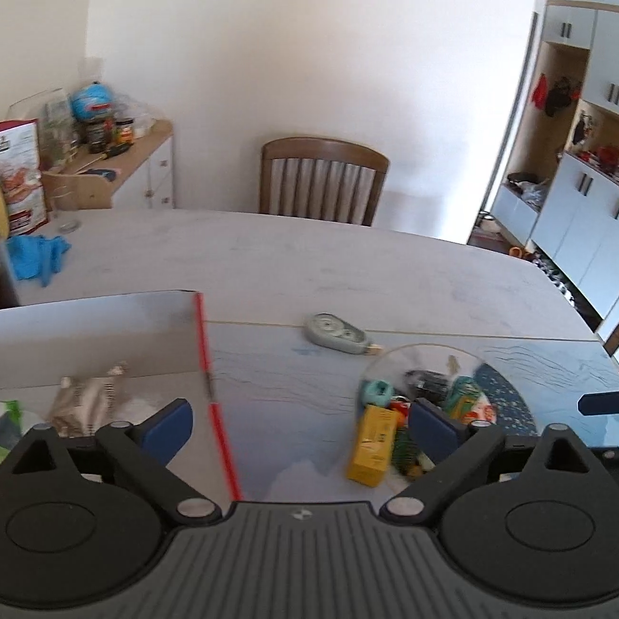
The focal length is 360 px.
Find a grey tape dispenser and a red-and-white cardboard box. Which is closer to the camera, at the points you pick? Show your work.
Grey tape dispenser: at (336, 333), depth: about 42.7 cm
Red-and-white cardboard box: at (80, 328), depth: about 28.9 cm
Comparison: 28.9 < 42.7
Closer to the camera: red-and-white cardboard box
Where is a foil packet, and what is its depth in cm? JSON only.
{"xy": [88, 405], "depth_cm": 26.1}
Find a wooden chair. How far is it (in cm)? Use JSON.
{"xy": [320, 179], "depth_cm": 120.1}
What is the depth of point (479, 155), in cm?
121.2
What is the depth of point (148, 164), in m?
0.855
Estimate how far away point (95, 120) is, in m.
0.804
